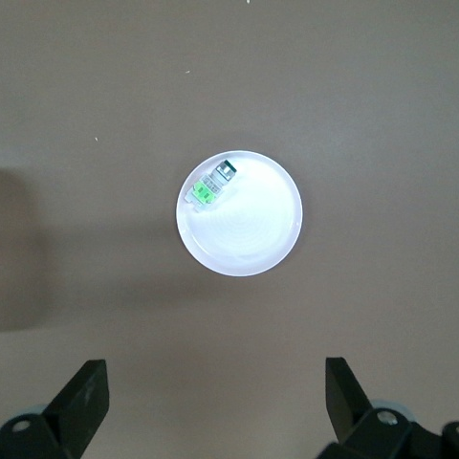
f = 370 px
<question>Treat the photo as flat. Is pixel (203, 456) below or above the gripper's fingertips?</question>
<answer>below</answer>
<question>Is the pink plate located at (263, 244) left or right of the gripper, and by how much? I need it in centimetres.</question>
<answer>4.8 cm right</answer>
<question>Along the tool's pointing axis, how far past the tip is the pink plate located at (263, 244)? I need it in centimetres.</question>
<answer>about 39.8 cm</answer>
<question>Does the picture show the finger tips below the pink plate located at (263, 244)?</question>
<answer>yes</answer>
